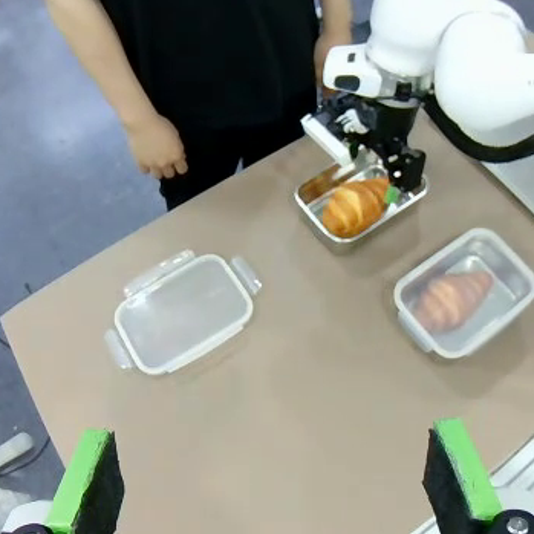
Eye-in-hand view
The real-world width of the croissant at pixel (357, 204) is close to 98mm.
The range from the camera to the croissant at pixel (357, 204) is 802mm.
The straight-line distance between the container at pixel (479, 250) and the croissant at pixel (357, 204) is 194mm.
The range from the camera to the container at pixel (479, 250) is 779mm.
